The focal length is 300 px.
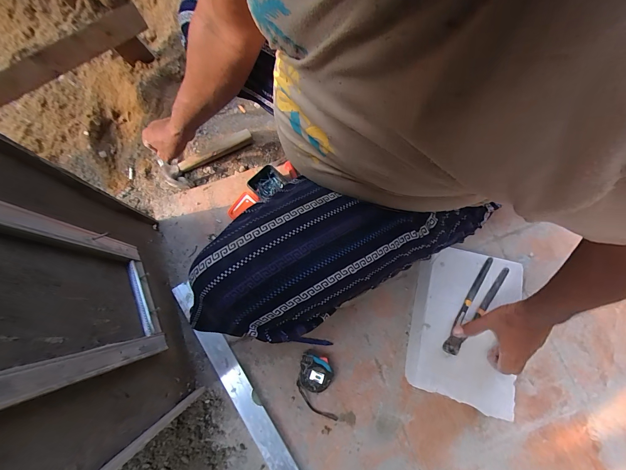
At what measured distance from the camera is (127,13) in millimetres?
603

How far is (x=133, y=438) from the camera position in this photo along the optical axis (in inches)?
15.55

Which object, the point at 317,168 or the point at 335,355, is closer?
the point at 317,168

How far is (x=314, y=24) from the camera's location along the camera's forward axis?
0.23 meters

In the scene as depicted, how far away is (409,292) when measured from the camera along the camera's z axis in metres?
0.70

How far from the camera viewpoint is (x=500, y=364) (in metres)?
0.52

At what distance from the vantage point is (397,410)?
2.108ft

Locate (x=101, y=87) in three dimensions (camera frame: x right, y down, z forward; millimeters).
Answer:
(-533, -372, 748)

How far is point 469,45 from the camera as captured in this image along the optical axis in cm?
14.8

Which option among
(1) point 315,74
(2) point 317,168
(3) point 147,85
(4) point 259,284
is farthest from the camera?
(3) point 147,85

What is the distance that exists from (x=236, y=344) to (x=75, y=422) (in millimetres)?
358

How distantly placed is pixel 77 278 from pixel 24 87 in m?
0.48

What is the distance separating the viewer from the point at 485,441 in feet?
2.07

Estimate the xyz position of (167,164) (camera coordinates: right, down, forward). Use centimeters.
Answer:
(-37.4, -18.1, 76.2)

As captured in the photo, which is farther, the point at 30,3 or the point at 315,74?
the point at 30,3

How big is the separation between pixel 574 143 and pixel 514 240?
0.72 metres

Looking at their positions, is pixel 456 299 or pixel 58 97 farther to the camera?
pixel 58 97

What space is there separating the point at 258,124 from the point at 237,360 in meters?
0.61

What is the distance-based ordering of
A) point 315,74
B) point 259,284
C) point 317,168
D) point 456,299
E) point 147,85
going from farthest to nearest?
point 147,85 > point 456,299 > point 317,168 > point 259,284 > point 315,74

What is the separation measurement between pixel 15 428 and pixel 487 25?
0.44 m

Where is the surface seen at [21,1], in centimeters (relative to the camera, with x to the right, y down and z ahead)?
(-66.4, -53.2, 67.6)

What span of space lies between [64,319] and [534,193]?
0.47 m

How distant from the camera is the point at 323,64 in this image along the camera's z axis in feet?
0.80
